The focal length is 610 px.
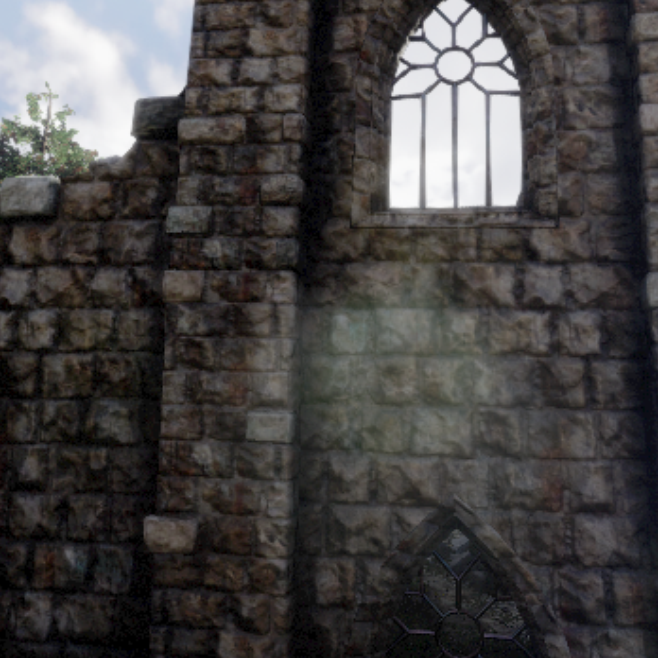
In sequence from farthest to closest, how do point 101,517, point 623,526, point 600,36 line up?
point 101,517 > point 600,36 > point 623,526

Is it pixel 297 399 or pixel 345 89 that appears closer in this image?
pixel 297 399

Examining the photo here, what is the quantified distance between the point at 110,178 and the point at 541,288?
15.9 feet

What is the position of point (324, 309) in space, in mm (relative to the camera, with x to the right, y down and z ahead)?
(-20, -215, 6238)

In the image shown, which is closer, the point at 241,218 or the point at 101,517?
the point at 241,218

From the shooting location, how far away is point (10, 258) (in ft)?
23.7

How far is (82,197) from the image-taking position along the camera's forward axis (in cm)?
709

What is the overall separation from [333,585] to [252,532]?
36.4 inches

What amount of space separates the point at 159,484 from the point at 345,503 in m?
1.76

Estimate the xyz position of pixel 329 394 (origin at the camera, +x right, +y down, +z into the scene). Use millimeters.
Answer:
(40, 634, 6120)

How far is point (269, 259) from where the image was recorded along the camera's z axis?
6.08m

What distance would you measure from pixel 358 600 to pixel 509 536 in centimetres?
153

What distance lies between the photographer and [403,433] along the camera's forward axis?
591 cm

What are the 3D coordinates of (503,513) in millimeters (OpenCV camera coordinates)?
(1653, 1714, 5612)

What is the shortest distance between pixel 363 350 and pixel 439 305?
88 centimetres

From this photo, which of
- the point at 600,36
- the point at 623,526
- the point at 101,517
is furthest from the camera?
the point at 101,517

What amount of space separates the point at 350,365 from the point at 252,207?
188 cm

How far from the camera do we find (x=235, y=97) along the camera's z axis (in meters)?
6.40

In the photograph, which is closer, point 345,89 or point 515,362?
point 515,362

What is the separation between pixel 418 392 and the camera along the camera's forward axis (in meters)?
5.92

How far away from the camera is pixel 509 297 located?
582 cm

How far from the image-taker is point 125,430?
21.8 feet

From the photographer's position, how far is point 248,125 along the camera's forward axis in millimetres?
6327
